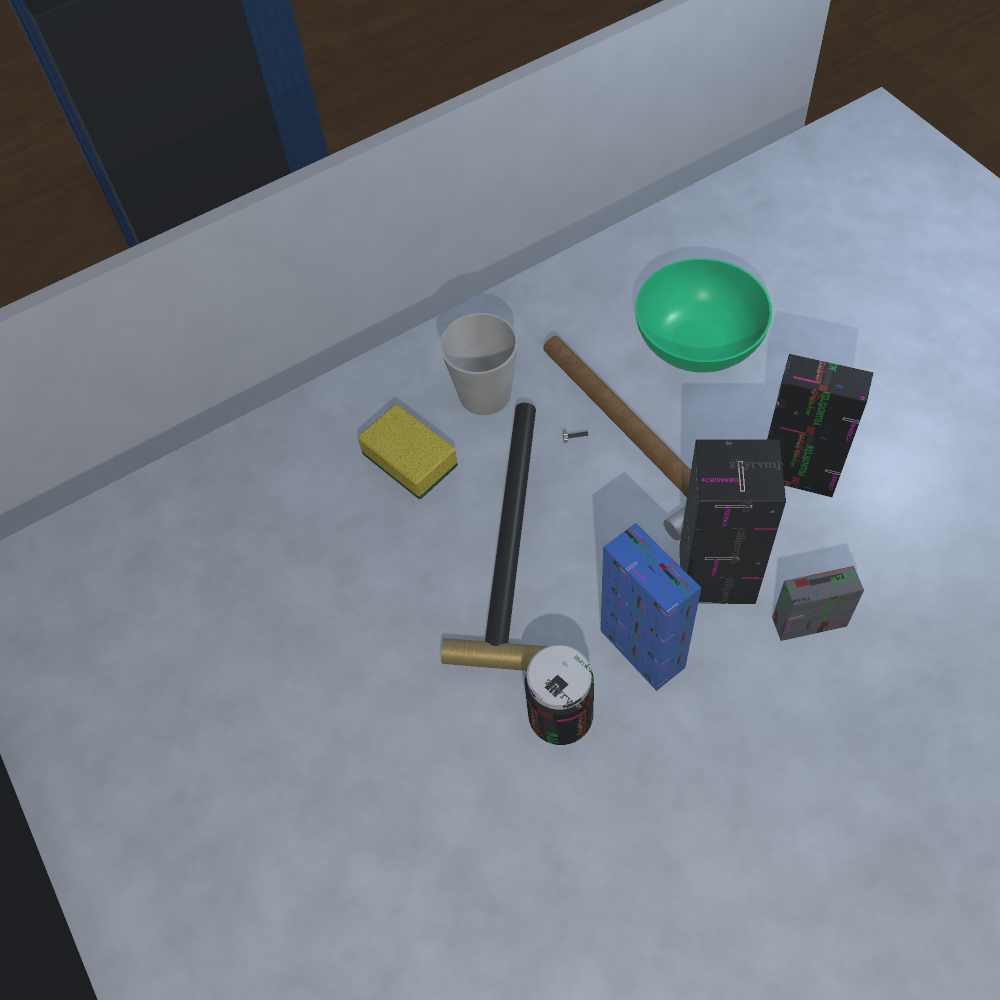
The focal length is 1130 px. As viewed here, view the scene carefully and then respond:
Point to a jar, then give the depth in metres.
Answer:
(559,694), 1.050 metres

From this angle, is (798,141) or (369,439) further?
(798,141)

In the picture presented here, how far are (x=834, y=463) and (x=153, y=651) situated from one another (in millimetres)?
764

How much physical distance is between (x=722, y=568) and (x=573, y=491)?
0.223m

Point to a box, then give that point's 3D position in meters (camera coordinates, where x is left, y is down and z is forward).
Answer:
(817, 421), at (-0.328, -0.081, 1.166)

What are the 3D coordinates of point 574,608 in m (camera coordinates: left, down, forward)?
(-0.080, 0.117, 1.218)

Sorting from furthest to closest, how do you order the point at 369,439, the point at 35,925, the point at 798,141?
the point at 798,141 → the point at 369,439 → the point at 35,925

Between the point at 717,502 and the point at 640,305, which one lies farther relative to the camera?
the point at 640,305

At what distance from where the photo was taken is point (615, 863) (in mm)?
1076

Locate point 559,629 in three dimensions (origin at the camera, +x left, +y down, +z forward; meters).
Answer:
(-0.064, 0.139, 1.206)

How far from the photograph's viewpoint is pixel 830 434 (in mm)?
1176

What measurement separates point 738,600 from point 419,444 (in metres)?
0.399

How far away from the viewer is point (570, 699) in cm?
104.7

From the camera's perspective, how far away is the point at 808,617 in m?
1.144

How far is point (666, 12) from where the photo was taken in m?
1.475

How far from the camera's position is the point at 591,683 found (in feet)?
3.520

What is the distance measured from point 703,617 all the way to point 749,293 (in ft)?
1.401

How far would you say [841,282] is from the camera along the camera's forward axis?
1433 millimetres

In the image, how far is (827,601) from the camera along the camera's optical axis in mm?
1120
